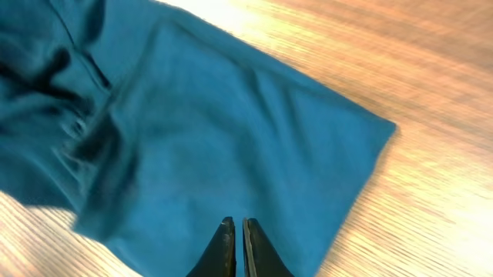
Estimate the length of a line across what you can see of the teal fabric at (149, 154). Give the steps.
Real span ~ 23.3 cm
Edge pixels: (102, 242), (217, 29)
Span in pixels = sqrt((217 - 102)**2 + (242 - 29)**2) = 242 px
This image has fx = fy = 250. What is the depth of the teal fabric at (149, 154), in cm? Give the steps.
Depth = focal length * real span / span in pixels = 250 * 23.3 / 242 = 24.1 cm
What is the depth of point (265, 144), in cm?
20.3
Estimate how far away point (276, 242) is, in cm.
20.4
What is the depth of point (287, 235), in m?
0.201
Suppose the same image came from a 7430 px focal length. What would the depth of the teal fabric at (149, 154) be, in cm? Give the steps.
Depth = focal length * real span / span in pixels = 7430 * 23.3 / 242 = 715.4 cm
